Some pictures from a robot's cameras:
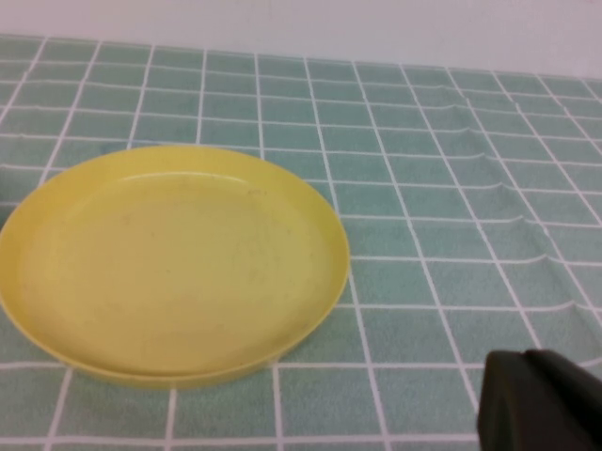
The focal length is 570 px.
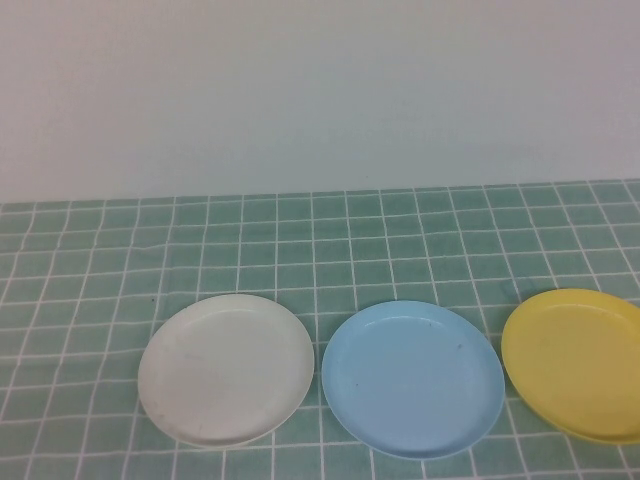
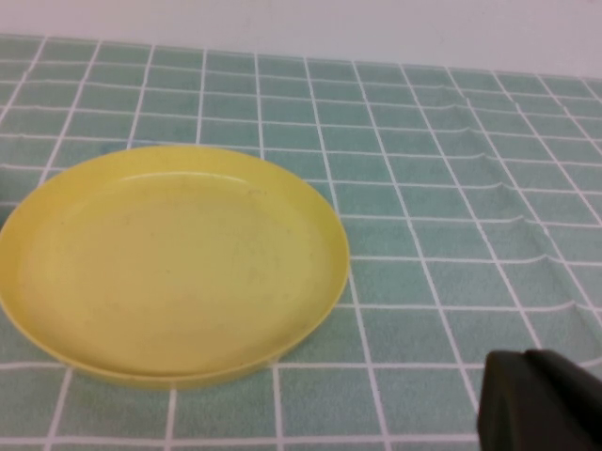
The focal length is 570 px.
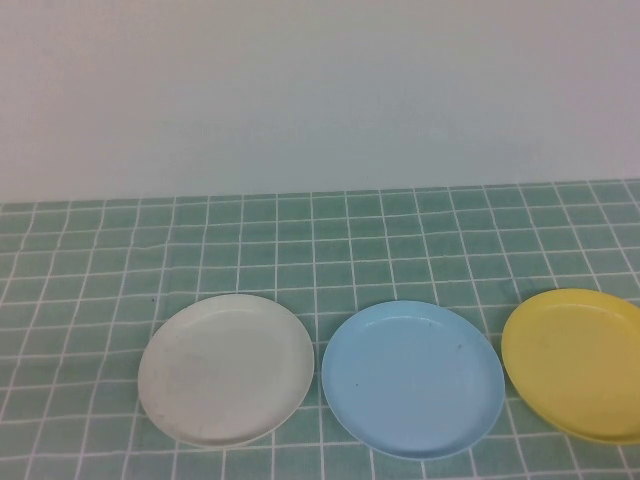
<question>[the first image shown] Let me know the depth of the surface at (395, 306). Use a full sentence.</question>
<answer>The depth of the surface at (395, 306) is 32.3 cm.</answer>
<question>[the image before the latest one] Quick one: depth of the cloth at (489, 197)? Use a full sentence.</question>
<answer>The camera sees the cloth at (489, 197) at a depth of 41.6 cm.</answer>
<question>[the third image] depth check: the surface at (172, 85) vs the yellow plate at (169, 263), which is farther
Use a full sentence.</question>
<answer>In terms of distance to the camera, between the surface at (172, 85) and the yellow plate at (169, 263) the larger belongs to the surface at (172, 85).</answer>
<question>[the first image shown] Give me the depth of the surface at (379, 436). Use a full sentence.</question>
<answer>The distance between the lens and the surface at (379, 436) is 26.1 cm.</answer>
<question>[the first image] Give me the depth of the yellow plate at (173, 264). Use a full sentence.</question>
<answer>The camera is separated from the yellow plate at (173, 264) by 32.5 cm.</answer>
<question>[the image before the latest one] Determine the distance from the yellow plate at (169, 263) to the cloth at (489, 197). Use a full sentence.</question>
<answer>The 3D distance between the yellow plate at (169, 263) and the cloth at (489, 197) comes to 23.6 cm.</answer>
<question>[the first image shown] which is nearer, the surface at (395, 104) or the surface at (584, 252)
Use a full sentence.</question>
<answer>In the depth comparison of the surface at (395, 104) and the surface at (584, 252), the closer one is the surface at (584, 252).</answer>
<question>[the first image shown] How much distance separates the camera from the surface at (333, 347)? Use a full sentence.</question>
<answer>Looking through the camera, the surface at (333, 347) is about 29.5 cm away.</answer>
